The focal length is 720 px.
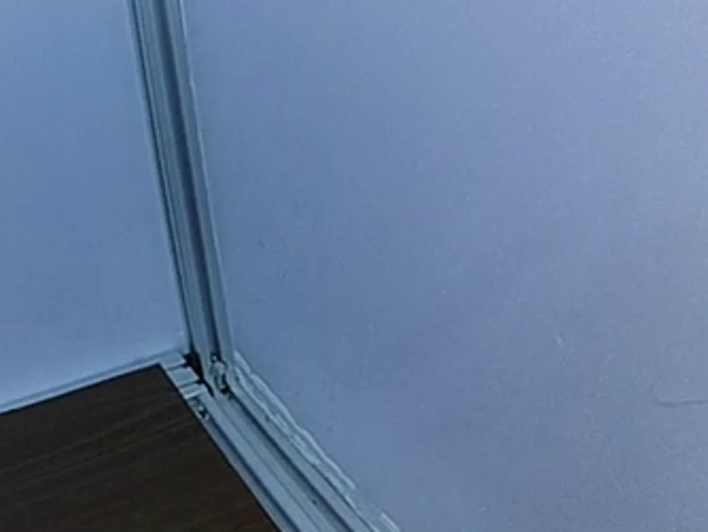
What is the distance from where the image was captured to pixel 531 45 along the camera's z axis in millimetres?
222

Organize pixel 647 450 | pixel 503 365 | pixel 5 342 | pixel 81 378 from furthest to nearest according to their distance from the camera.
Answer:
pixel 81 378
pixel 5 342
pixel 503 365
pixel 647 450

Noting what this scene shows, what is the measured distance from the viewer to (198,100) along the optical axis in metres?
0.499

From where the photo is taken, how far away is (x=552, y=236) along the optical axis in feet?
0.789

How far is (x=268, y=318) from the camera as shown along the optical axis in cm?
49.8

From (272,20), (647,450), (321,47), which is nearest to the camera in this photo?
(647,450)

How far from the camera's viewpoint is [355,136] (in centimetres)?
33.4

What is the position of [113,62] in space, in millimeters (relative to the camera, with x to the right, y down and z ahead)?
(-174, -149, 491)

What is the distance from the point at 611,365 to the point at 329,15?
0.656 feet

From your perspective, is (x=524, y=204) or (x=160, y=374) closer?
(x=524, y=204)

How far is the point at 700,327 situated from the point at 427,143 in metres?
0.135

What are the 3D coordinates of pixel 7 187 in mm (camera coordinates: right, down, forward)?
(-249, -55, 475)

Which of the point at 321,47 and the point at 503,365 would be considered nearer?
the point at 503,365

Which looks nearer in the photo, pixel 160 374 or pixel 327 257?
pixel 327 257

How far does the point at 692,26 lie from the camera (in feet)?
0.554

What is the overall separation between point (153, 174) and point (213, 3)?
158 millimetres

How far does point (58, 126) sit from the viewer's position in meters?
0.483

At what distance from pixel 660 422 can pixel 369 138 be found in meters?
0.178

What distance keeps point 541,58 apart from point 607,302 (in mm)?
80

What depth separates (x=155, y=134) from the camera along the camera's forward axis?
20.48 inches

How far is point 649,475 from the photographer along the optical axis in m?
0.225

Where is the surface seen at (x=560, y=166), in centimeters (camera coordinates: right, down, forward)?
(6.8, -3.1, 22.7)

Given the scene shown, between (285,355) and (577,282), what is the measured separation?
28.4 centimetres
